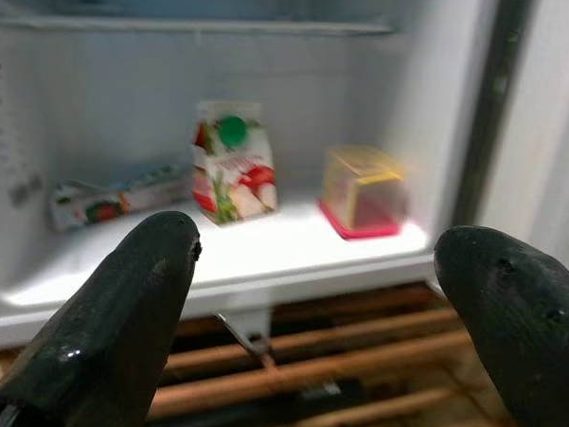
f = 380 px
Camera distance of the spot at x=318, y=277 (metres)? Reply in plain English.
The camera is separated from the spot at x=318, y=277 by 0.330 m.
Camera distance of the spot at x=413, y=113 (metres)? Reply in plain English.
The camera is separated from the spot at x=413, y=113 by 0.355 m.
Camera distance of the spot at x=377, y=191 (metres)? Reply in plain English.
The camera is separated from the spot at x=377, y=191 by 0.355 m.
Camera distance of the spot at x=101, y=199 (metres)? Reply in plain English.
The camera is separated from the spot at x=101, y=199 by 0.386 m.
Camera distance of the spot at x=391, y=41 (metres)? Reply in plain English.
The camera is separated from the spot at x=391, y=41 by 0.373 m.
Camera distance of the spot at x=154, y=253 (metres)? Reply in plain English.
The camera is separated from the spot at x=154, y=253 by 0.075 m.
